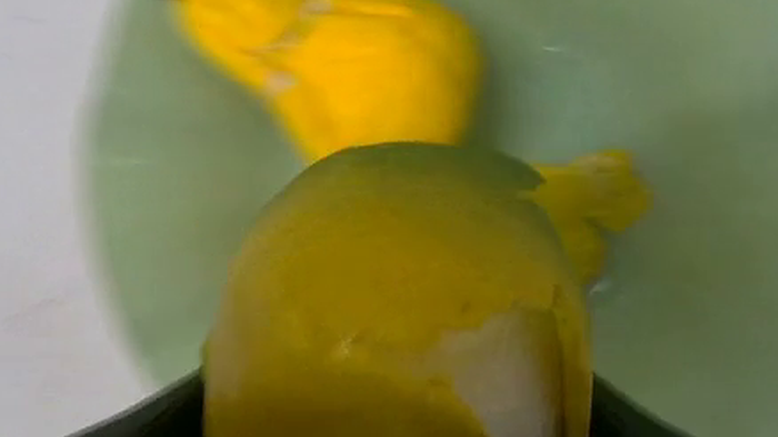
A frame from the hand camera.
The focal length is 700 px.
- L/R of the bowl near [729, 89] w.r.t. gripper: right
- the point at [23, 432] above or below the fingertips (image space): below
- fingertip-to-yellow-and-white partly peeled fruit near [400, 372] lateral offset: right: 0.3 centimeters
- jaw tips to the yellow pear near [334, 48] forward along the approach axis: 8.9 centimeters
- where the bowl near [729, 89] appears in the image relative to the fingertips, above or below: above
